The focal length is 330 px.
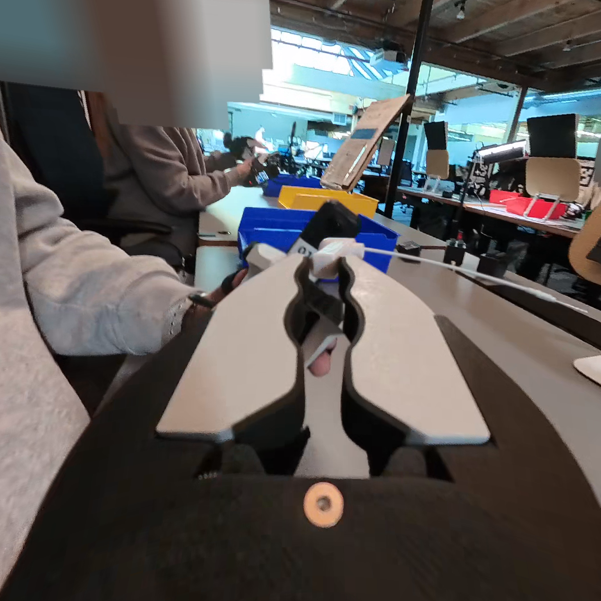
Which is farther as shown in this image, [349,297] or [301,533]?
[349,297]

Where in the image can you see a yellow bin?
[315, 200]

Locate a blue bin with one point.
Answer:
(268, 228)

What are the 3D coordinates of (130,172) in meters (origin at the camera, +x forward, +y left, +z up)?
(1.021, 0.511, 0.394)

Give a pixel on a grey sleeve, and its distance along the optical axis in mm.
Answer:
(81, 287), 355 mm

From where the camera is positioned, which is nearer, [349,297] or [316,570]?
[316,570]

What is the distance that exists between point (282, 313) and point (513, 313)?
61.2 cm

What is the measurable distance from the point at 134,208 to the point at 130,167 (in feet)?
0.405

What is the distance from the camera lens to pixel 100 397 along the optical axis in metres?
0.543

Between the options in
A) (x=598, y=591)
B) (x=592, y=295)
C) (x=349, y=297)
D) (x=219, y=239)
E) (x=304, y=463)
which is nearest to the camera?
(x=598, y=591)

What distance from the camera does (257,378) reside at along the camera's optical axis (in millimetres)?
78

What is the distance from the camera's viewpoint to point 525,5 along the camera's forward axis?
13.526ft

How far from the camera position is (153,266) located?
376 millimetres

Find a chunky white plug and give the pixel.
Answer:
(332,253)

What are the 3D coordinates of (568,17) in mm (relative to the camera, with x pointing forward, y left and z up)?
(4355, -4035, 4257)

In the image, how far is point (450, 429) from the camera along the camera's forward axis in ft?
0.216

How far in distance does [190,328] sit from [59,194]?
116.0 centimetres

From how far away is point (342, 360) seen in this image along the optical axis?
0.407m

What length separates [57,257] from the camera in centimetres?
36.4

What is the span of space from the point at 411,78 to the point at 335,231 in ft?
5.408

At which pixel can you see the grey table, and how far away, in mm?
(559, 397), 367 mm

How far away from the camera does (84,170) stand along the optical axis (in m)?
1.133
